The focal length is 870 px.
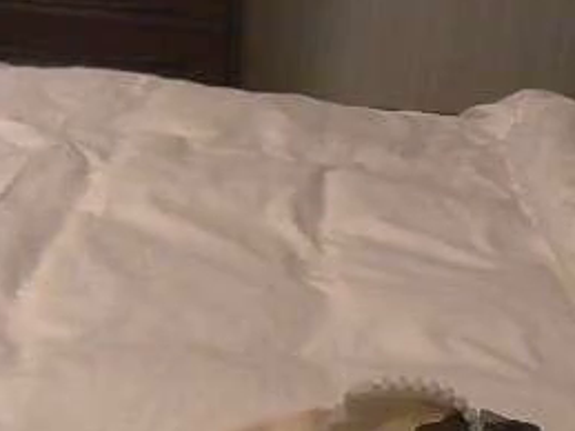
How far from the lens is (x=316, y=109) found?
152.3cm

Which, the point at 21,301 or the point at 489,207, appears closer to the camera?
the point at 21,301

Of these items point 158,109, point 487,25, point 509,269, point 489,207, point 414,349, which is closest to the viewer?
point 414,349

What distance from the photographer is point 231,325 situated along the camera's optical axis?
2.619 feet

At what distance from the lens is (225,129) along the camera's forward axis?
4.492ft

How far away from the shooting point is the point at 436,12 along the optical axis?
137.32 inches

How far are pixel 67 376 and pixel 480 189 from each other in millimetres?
686

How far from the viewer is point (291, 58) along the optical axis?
357.6 centimetres

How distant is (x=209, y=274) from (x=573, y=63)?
3030 millimetres

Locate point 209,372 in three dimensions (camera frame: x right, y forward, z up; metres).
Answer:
(-0.060, 0.719, -0.127)

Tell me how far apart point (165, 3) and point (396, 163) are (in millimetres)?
1872

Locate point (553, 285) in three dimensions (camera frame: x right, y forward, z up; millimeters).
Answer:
(281, 887, -73)

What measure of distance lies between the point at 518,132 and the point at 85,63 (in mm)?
1946

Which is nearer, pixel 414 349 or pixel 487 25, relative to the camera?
pixel 414 349

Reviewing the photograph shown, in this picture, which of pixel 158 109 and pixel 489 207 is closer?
pixel 489 207

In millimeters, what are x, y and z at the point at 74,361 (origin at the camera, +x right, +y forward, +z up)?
(-166, 722, -116)

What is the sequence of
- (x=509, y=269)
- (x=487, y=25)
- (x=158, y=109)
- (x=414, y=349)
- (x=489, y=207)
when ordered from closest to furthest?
(x=414, y=349), (x=509, y=269), (x=489, y=207), (x=158, y=109), (x=487, y=25)

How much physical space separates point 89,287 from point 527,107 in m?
0.929

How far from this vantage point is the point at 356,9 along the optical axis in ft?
11.460

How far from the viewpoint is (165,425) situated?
2.145 feet

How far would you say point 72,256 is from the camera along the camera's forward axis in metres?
0.920

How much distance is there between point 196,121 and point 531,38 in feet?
8.128

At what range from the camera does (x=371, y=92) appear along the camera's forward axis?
3599mm
